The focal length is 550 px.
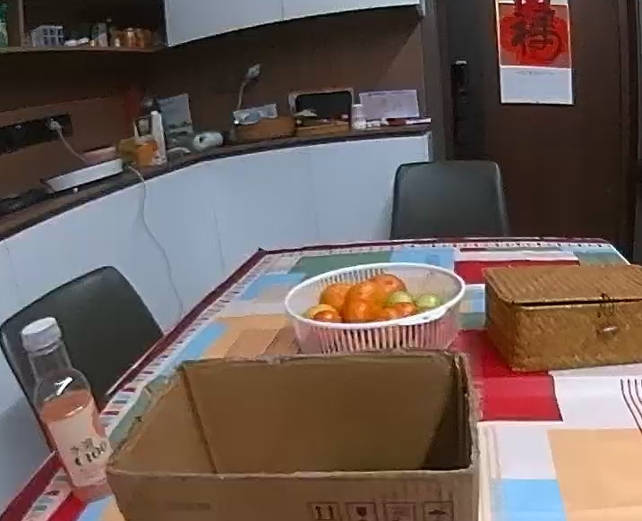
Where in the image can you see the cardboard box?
(313, 512)

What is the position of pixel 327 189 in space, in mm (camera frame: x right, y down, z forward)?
(20, -284, 2189)

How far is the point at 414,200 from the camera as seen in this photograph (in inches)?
73.74

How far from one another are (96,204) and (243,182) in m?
0.80

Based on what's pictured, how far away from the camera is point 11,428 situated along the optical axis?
110.0 centimetres

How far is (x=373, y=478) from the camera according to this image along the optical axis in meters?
0.27

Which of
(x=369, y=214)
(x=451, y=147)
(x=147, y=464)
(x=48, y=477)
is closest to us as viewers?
(x=147, y=464)

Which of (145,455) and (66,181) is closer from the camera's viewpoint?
(145,455)

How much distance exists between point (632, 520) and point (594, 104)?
2.36 m

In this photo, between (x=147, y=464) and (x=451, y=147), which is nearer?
(x=147, y=464)

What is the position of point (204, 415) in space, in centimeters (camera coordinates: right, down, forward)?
(-10.2, 12.8, 45.3)

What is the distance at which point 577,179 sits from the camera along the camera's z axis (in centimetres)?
240.4

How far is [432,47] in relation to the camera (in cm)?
221.8

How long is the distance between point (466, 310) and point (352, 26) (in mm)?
1792

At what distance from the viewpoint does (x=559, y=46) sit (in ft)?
7.39

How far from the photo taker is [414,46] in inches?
88.09

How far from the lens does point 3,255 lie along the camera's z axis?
1.16m

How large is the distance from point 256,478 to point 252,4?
83.11 inches
